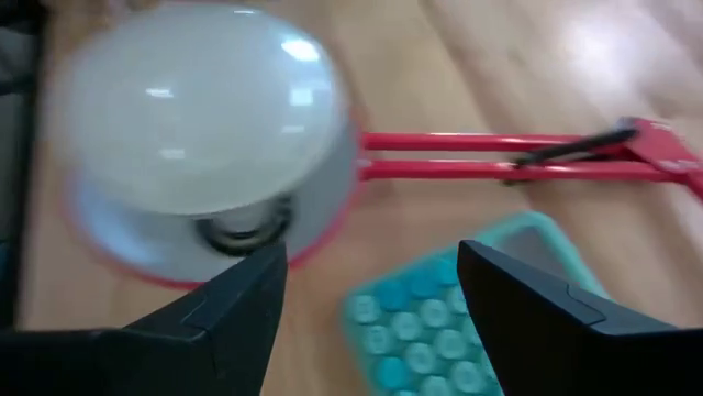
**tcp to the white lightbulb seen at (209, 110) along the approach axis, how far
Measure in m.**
~0.024 m

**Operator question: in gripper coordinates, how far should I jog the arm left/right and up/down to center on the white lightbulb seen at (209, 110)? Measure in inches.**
left by 2.2 in and up by 1.6 in

